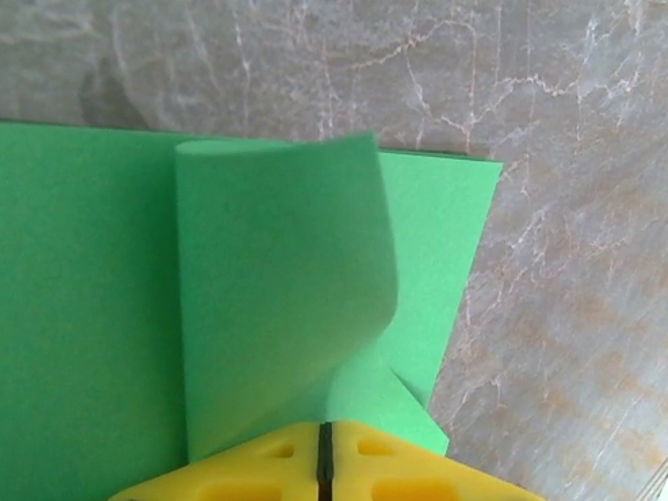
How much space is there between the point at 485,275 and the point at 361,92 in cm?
6.3

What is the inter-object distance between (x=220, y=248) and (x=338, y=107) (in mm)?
26

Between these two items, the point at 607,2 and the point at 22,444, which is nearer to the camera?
the point at 22,444

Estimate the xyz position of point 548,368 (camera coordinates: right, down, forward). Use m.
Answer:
(0.071, 0.039, 0.179)

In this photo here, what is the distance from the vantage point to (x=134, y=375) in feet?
0.208

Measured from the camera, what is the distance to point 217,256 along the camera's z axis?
64 millimetres

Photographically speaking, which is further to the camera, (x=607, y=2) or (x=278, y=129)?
(x=607, y=2)

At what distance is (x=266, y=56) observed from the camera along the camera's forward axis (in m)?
0.062

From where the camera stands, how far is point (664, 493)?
64.0 cm

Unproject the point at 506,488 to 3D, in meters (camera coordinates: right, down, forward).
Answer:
(0.022, 0.030, 0.068)

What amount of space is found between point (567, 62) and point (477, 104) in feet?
0.105

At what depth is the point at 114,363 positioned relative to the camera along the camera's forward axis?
6.1cm

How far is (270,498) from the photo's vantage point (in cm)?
7.0

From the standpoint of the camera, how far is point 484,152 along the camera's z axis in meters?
0.103

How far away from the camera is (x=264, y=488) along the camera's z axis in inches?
2.75

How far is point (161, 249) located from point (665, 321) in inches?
12.05

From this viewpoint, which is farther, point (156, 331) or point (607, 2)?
point (607, 2)

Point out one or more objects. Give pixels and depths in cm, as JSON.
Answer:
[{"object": "paper", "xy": [275, 262], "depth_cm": 7.1}]
